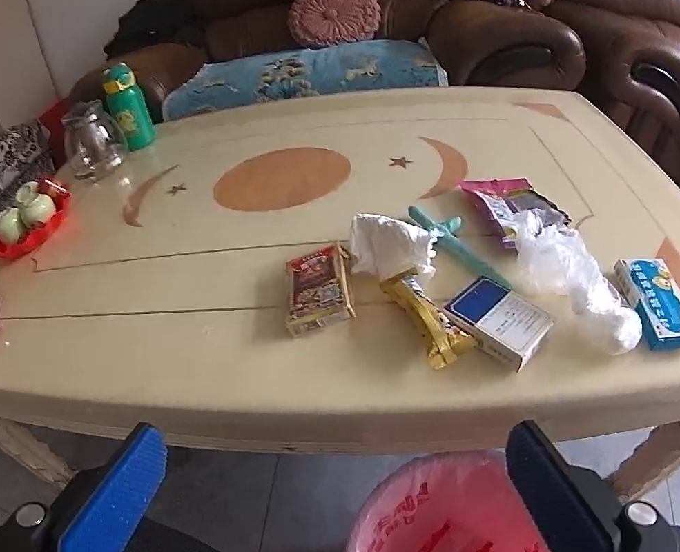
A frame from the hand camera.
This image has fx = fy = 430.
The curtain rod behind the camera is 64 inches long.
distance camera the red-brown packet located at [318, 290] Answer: Approximately 38.9 centimeters.
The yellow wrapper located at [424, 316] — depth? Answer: Approximately 34.2 centimeters.
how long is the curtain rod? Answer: 64 inches
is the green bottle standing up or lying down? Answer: The green bottle is standing upright.
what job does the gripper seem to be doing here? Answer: Probably clearing clutter off the table
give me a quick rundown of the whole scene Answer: A cream table with moon and star decorations has packets, small boxes, a crumpled plastic bag and other odds and ends on it. Brown leather sofas are behind it, and a pink-lined bin sits on the floor in front. Two gripper fingers with blue pads show at the bottom edge.
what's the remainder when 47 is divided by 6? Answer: The remainder is 5.
